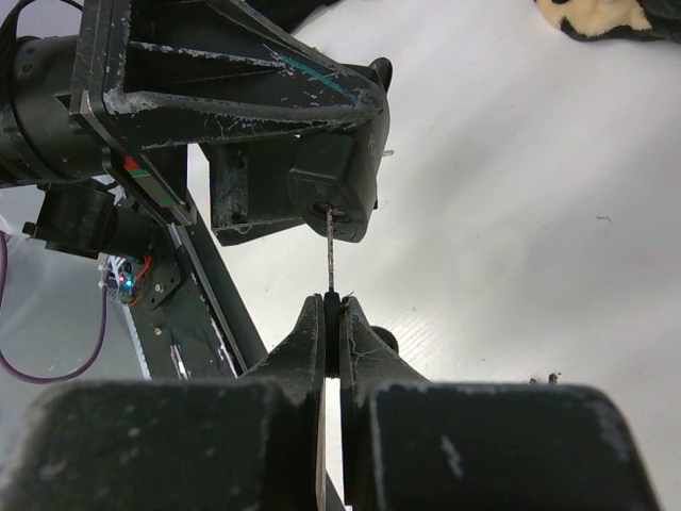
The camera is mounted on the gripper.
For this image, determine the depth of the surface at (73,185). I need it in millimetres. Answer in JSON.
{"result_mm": 437}
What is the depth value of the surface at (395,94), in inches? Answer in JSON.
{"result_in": 16.5}
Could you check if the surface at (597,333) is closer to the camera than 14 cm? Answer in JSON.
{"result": false}
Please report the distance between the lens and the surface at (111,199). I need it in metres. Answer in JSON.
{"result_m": 0.472}
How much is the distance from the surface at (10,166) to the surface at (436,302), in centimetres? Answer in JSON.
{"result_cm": 29.3}
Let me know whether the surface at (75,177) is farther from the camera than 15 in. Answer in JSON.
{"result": false}
